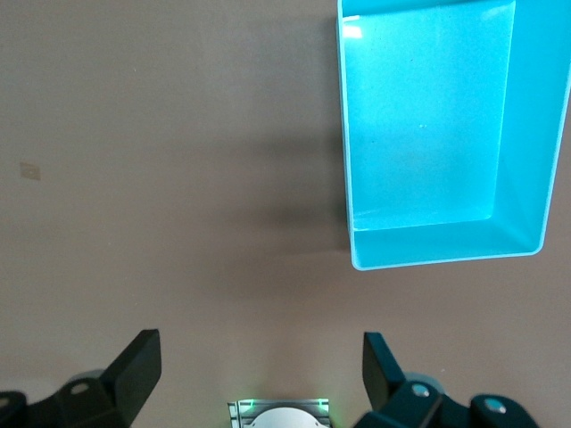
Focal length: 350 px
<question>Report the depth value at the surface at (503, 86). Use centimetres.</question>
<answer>roughly 46.2 cm</answer>
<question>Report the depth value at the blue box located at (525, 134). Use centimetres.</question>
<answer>roughly 43.7 cm</answer>
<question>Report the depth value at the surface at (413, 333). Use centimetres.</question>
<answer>roughly 60.6 cm</answer>
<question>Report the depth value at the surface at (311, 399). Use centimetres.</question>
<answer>roughly 66.1 cm</answer>
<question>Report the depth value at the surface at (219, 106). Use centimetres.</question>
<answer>roughly 48.0 cm</answer>
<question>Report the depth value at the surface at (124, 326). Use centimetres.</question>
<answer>roughly 61.0 cm</answer>
